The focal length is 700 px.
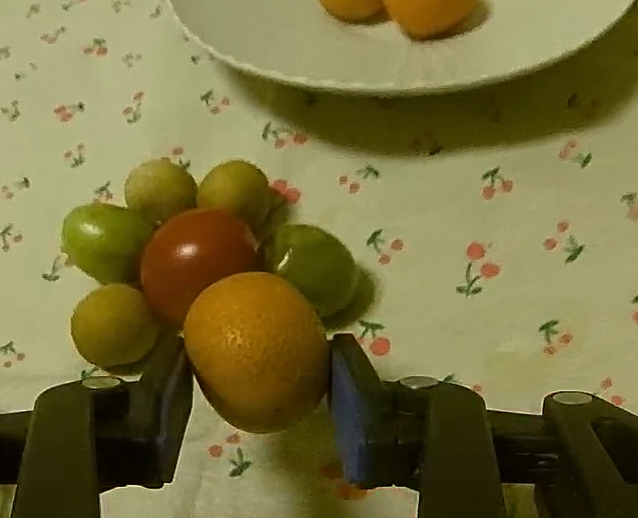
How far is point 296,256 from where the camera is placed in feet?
0.674

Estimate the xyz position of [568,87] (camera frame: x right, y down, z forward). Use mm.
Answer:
(103, -68, 269)

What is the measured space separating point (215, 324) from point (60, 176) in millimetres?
188

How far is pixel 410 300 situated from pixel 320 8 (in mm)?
161

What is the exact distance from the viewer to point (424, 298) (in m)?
0.221

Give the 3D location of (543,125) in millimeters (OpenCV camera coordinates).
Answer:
(86, -49, 256)

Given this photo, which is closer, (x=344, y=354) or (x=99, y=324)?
(x=344, y=354)

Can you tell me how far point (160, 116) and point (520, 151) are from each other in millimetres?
150

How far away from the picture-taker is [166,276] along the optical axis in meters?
0.213

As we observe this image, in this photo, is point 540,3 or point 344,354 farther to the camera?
point 540,3

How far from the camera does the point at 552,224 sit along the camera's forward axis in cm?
22.6

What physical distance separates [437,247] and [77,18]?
10.21 inches

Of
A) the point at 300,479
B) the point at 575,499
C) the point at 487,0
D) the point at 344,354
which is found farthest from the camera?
the point at 487,0

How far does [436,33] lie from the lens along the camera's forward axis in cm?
28.4

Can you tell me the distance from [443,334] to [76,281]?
134 mm

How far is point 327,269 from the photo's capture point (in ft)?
0.683

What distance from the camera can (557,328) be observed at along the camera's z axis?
0.204 metres

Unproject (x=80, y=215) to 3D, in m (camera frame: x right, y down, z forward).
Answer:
(-0.081, -0.014, 0.229)

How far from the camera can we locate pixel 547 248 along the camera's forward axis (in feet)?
0.725

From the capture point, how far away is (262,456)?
19.8cm

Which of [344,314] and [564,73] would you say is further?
[564,73]

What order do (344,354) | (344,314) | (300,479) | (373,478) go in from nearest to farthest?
(373,478) → (344,354) → (300,479) → (344,314)

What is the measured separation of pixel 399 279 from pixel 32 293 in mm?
135
